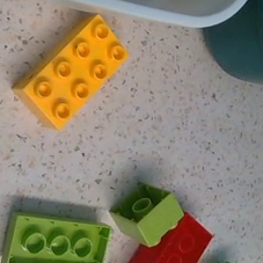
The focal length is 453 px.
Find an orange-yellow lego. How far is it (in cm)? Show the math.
Position in the image: (73, 71)
Edges: (33, 111), (113, 33)
Size in pixels = √((113 − 33)² + (111 − 33)²) = 112 px
Actual size ≈ 6.5 cm
Distance = focal length × actual size / size in pixels = 453 × 6.5 / 112 = 26.3 cm
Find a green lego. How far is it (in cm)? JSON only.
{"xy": [56, 243], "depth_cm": 27.2}
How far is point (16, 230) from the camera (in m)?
0.254
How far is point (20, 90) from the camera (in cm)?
24.7
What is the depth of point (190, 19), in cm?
22.9
